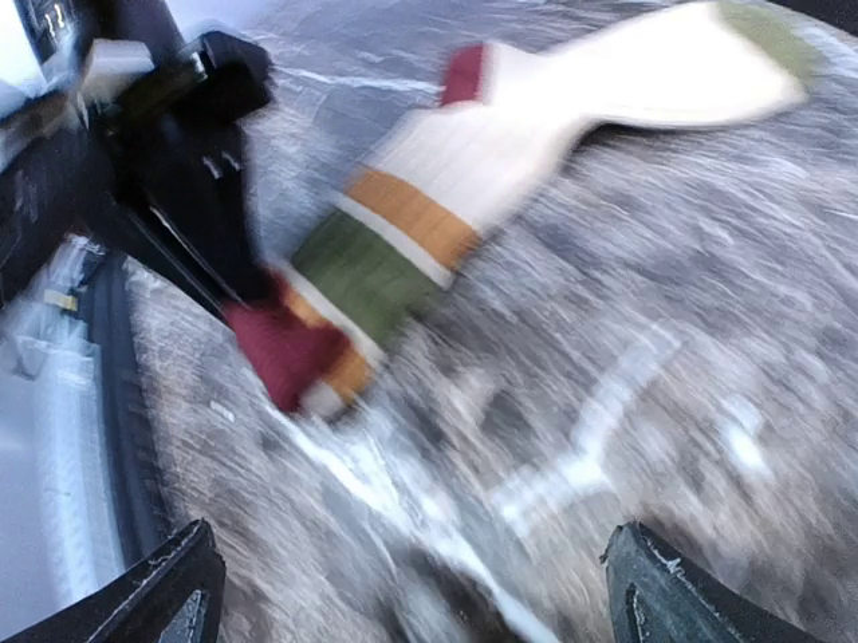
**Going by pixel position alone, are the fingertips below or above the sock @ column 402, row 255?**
below

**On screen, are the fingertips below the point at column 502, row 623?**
no

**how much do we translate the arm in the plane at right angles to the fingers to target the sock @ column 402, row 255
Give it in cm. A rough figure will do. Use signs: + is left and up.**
(+1, +4)

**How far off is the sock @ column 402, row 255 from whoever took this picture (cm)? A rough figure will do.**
17

